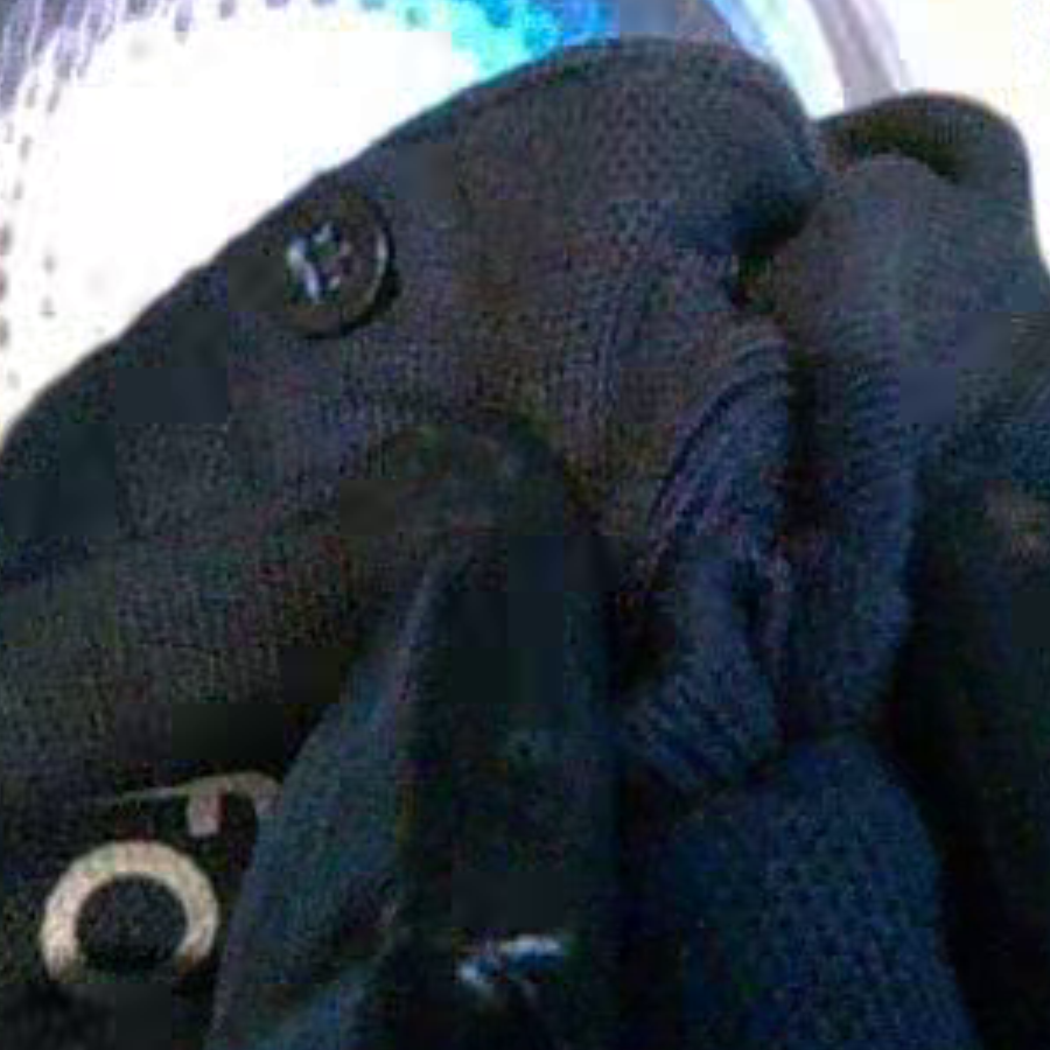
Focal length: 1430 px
To centre the black garment at x=754, y=313 in view, should the wrist camera pan left or right?
Answer: Right.
A crop window starts centred on the image; to move it farther from the small black button at x=320, y=271, should it slide left or right?
Answer: Right.
To centre the black garment at x=754, y=313 in the next shot, should the wrist yaw right or left?
Answer: Right.
